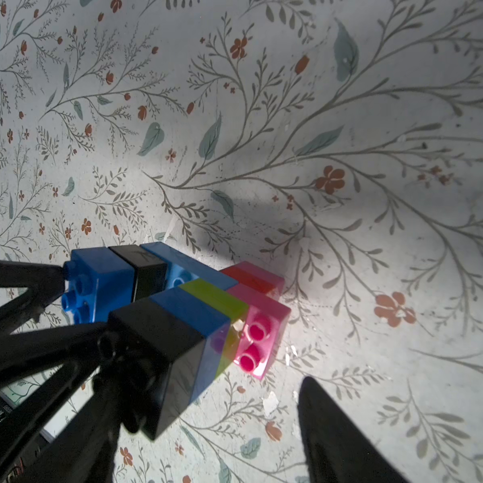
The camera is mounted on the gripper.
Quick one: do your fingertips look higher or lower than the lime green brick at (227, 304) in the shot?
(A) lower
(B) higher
A
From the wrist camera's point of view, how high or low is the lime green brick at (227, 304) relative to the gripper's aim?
Up 0.7 centimeters
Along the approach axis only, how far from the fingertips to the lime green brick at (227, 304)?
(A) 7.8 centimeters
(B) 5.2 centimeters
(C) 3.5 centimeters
C
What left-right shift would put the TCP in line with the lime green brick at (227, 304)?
Right 0.5 centimeters
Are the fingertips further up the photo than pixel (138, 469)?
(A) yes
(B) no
A
